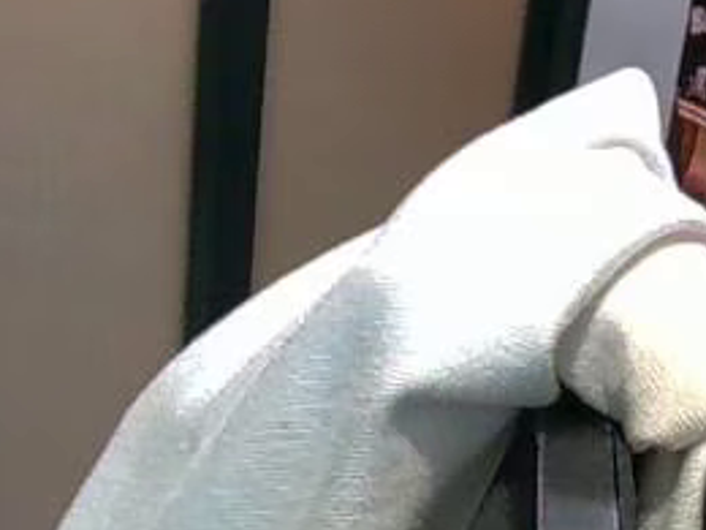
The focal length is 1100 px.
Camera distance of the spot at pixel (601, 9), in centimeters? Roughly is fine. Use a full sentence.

The depth of the spot at pixel (601, 9) is 101 centimeters.

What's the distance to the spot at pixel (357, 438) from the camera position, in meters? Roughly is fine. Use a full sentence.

The distance from the camera to the spot at pixel (357, 438) is 0.08 meters.

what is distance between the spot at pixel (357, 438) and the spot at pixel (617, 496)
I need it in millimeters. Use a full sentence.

Measured in 3D, the distance from the spot at pixel (357, 438) to the spot at pixel (617, 496) is 20 millimeters.

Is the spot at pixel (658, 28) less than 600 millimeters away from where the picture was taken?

No

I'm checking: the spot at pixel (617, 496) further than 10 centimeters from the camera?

No

